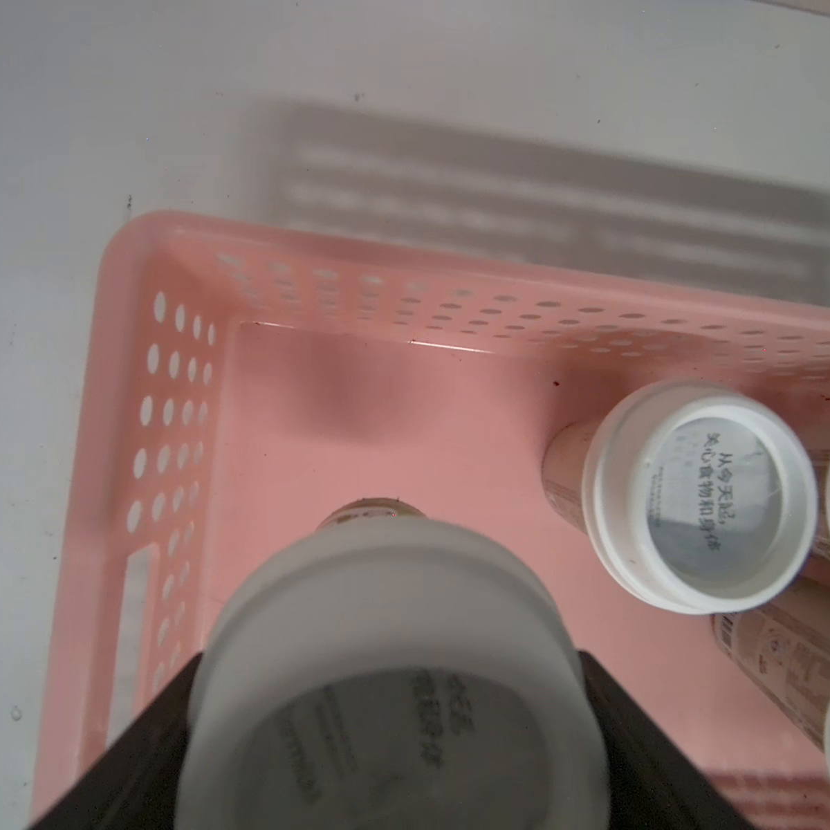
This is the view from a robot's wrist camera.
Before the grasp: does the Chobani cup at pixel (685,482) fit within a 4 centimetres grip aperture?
nope
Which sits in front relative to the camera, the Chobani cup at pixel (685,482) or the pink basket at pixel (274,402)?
That's the Chobani cup.
